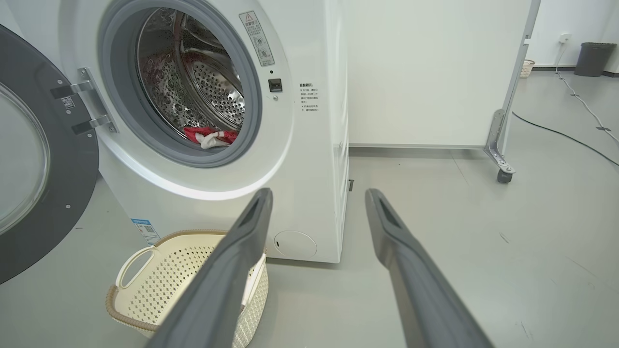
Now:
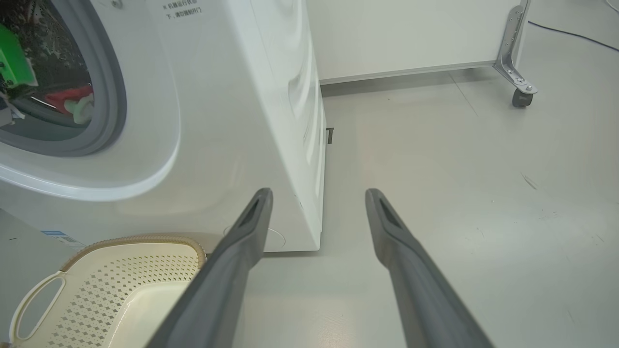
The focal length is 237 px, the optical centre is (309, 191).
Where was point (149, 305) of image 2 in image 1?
hidden
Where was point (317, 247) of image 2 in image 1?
[338, 261]
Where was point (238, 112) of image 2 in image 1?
[318, 157]
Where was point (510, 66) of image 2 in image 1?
[496, 151]
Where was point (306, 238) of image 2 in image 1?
[333, 250]
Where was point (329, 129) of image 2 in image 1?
[350, 180]
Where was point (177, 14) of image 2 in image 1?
[306, 110]
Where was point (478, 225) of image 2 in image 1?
[462, 261]
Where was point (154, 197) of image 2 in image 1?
[241, 202]
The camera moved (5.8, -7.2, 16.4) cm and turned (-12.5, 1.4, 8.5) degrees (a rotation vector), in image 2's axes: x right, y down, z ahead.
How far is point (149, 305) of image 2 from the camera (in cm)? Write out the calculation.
Match in image 1: hidden, so can't triangulate
Depth by eye ≈ 43.3 cm
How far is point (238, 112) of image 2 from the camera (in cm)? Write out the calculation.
Match in image 1: (318, 157)
Lens distortion: small
With the camera's turn undone = (318, 157) rotated by (12.5, -1.4, -8.5) degrees = (303, 101)
Parallax in x = 303 − 238 = 65 px
Pixels from centre = 303 − 309 = -6 px
Depth = (focal length × move right − pixels from centre × move ahead) ÷ parallax = (237 × 5.8 − (-6) × 16.4) ÷ 65 = (1374.6 − (-98.4)) ÷ 65 = 1473 ÷ 65 = 22.7 cm
